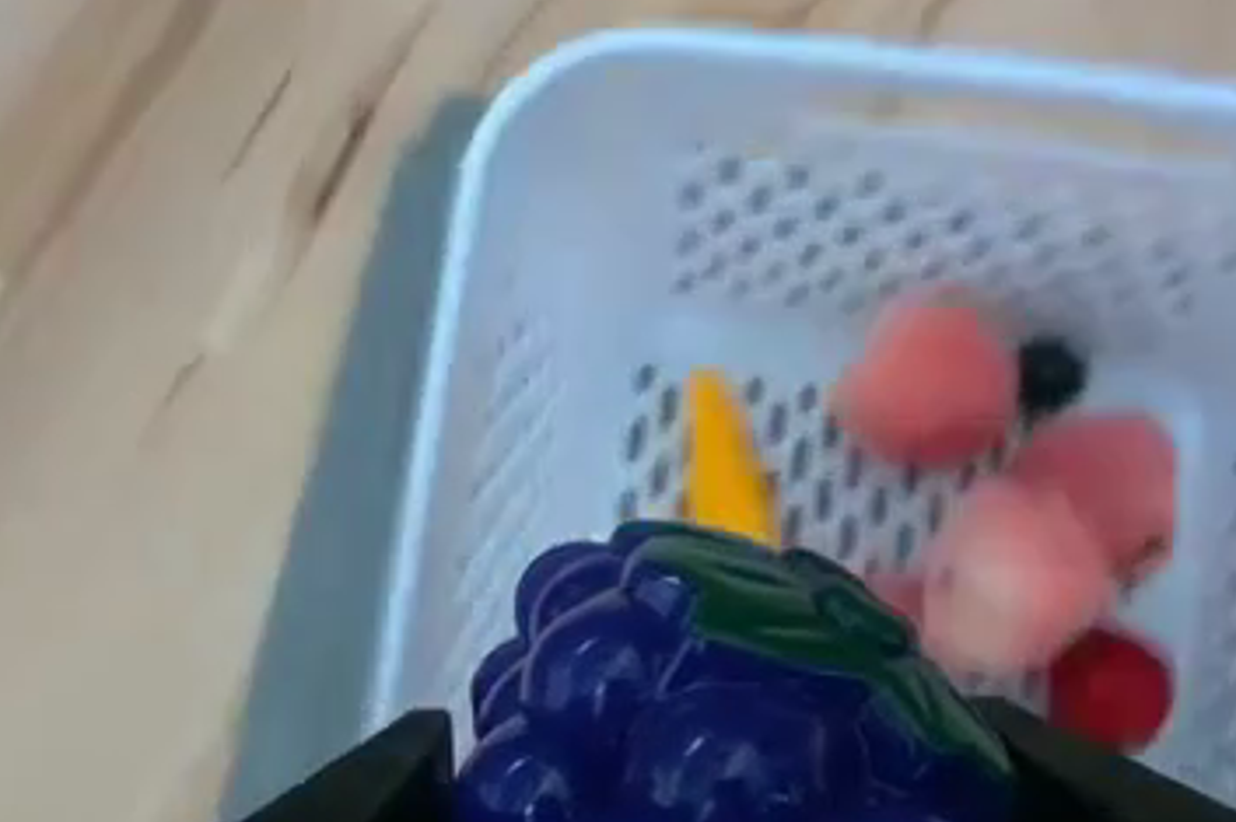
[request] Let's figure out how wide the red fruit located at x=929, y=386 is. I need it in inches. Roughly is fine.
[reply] 1 inch
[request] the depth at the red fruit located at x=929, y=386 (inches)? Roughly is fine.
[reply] 8 inches
